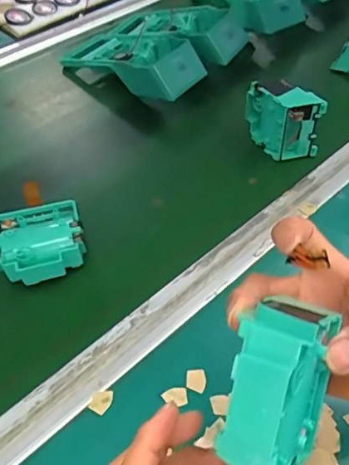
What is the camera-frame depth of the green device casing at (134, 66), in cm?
61.8
